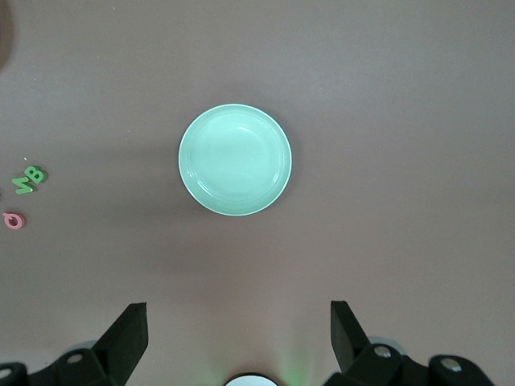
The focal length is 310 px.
Centering the claw on the green plate located at 235,152 means moving it 28 mm left and 88 mm up.
